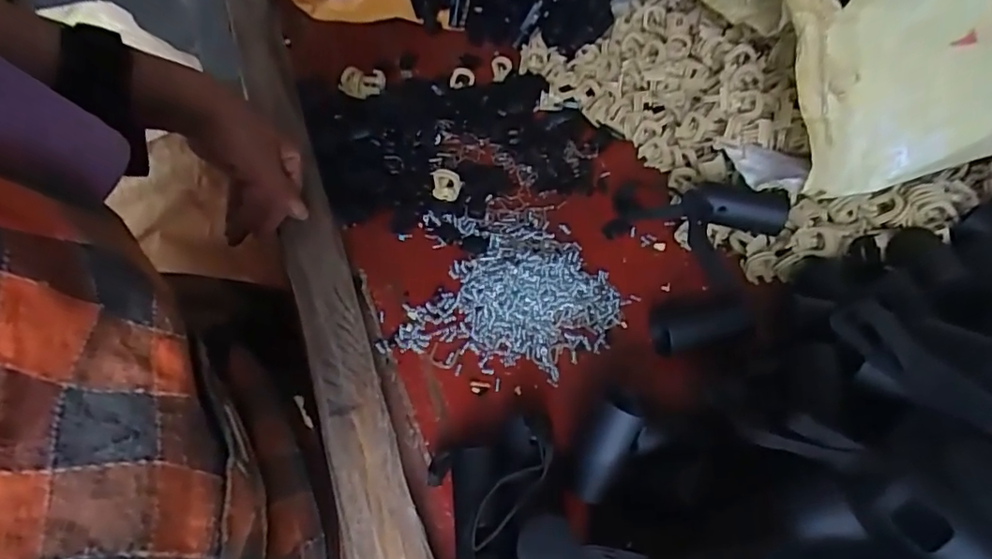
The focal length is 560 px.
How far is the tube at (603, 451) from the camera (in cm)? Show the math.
Endpoints: (629, 402), (577, 496)
Physical span ≈ 6.1 cm
Span in pixels = sqrt((629 - 577)^2 + (496 - 402)^2) = 107 px
Depth = focal length * physical span / span in pixels = 560 * 6.1 / 107 = 31.9 cm
